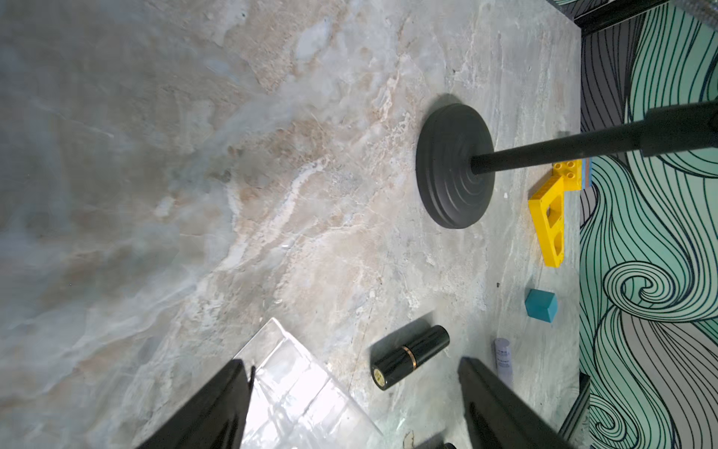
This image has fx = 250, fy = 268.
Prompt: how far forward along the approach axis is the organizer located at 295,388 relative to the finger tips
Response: 4.1 centimetres

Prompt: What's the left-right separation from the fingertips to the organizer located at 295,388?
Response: left: 3.8 centimetres

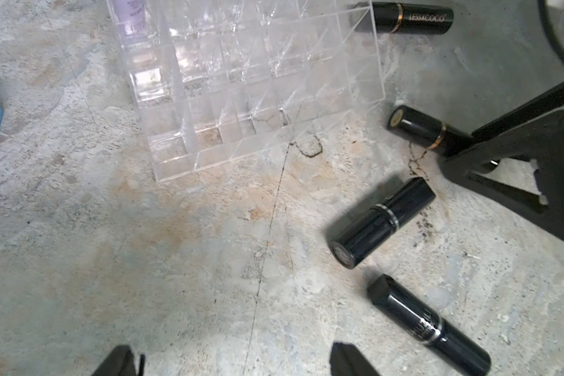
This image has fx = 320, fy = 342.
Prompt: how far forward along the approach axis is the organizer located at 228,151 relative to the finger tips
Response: 13.0 centimetres

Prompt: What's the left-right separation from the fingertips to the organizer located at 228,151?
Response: left: 0.4 centimetres

